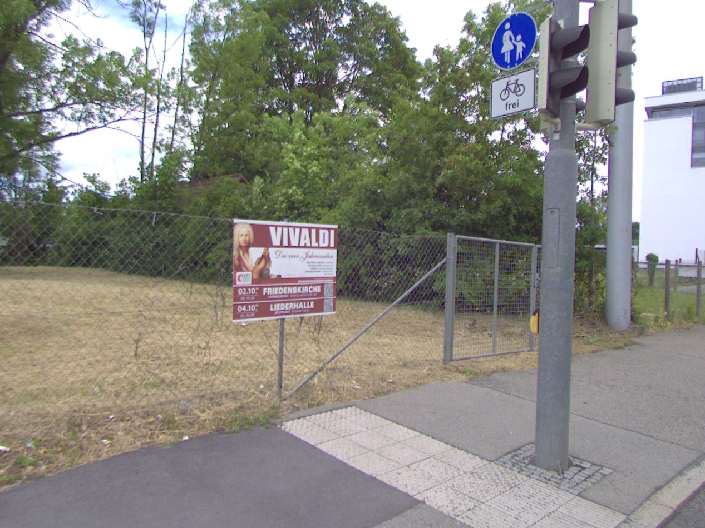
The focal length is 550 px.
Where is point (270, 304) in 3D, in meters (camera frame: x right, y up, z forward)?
(-0.73, -0.35, 4.84)

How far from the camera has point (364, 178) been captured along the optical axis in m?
12.4

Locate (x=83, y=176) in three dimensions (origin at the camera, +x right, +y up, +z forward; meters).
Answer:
(-12.51, 3.93, 24.84)

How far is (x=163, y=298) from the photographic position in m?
10.6

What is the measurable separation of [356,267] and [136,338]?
5980 mm

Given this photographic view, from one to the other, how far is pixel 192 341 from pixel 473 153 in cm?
611

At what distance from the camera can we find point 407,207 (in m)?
11.1

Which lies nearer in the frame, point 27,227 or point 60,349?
point 60,349

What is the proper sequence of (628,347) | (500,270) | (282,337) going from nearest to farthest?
(500,270) < (282,337) < (628,347)

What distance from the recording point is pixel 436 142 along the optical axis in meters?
11.5

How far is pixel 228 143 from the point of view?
81.3 ft

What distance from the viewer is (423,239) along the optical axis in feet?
36.4

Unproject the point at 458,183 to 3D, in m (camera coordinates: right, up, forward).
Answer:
(2.01, 1.48, 10.67)

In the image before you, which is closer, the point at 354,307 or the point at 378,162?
the point at 354,307

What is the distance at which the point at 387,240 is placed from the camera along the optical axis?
39.0ft

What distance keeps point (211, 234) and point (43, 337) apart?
1076 centimetres

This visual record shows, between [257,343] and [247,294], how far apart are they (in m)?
3.01

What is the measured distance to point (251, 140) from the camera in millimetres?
21663

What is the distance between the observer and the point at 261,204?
1644cm

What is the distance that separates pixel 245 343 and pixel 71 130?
41.6ft

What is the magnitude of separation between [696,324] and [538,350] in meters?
5.78

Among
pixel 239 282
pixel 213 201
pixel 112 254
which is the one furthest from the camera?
pixel 112 254

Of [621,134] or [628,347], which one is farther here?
[621,134]
